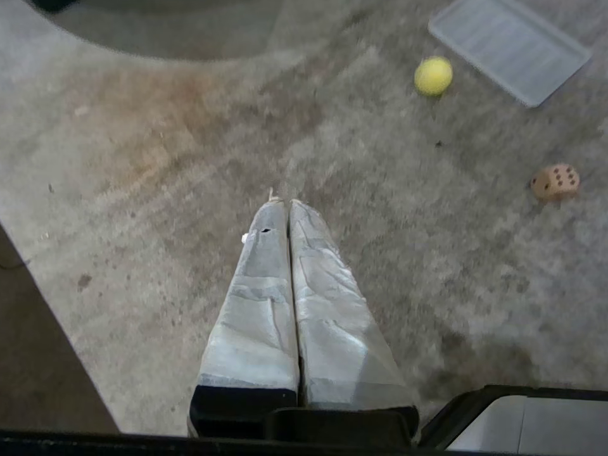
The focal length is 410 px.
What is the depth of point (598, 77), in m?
0.782
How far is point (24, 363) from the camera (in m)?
0.646
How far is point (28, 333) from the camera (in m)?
0.661
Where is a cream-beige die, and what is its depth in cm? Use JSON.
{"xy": [554, 182], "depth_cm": 66.7}
